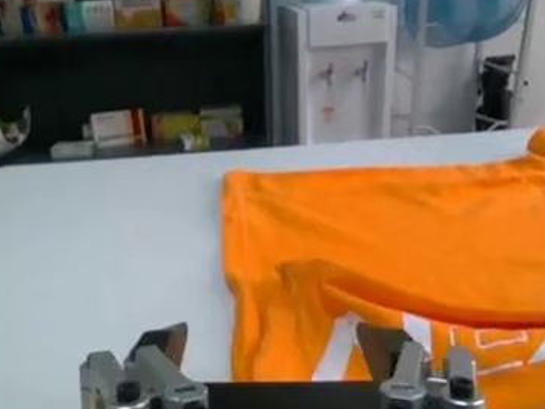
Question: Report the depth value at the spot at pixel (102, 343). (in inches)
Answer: Depth: 11.7 in.

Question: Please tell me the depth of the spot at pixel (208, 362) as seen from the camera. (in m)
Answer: 0.279 m, roughly.

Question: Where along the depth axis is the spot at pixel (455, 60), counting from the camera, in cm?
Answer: Depth: 191.3 cm.

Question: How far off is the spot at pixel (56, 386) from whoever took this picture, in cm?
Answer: Depth: 26.5 cm.

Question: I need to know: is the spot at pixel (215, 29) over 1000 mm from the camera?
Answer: yes

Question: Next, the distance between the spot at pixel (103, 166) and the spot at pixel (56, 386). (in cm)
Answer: The distance is about 34.7 cm.

